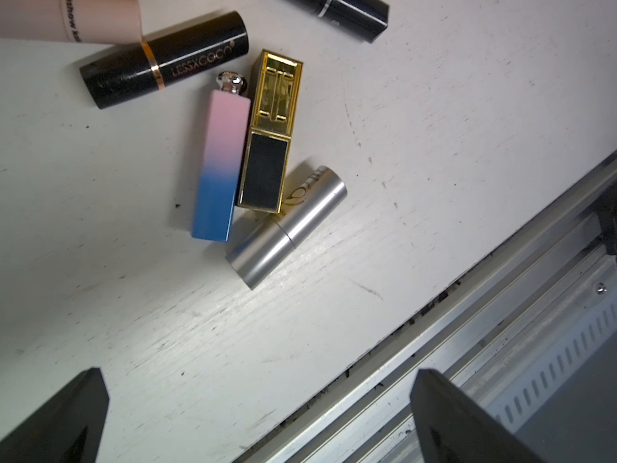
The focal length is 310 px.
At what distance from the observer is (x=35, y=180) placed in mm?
129

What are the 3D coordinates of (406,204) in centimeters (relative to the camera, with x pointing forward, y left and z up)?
(22.0, -6.5, 1.8)

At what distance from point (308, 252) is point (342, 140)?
0.069 meters

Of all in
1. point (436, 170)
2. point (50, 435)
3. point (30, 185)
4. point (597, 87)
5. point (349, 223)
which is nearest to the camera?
point (50, 435)

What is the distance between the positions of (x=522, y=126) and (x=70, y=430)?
0.314 m

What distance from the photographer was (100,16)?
0.386ft

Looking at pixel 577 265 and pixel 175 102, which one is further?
pixel 577 265

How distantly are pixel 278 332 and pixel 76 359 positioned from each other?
109mm

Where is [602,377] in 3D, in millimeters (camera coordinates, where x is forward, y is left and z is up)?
(332, -267, -124)

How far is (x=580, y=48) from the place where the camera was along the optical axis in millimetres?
274

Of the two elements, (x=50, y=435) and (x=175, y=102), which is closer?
(x=50, y=435)

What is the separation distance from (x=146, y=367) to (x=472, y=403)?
15.3cm

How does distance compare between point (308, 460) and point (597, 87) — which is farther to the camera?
point (597, 87)

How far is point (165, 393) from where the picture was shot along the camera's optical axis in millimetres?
168

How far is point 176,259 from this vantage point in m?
0.161

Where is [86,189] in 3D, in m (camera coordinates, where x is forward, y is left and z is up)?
(0.138, 0.110, 0.019)

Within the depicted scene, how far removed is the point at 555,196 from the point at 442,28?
0.165 meters

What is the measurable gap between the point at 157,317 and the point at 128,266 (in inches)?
1.20

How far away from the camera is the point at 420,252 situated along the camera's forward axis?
23.1 cm

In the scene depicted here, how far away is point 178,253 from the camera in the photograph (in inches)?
6.32

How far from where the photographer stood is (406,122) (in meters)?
0.212

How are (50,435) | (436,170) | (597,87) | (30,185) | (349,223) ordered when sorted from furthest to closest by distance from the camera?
(597,87)
(436,170)
(349,223)
(30,185)
(50,435)

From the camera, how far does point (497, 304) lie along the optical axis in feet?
0.881
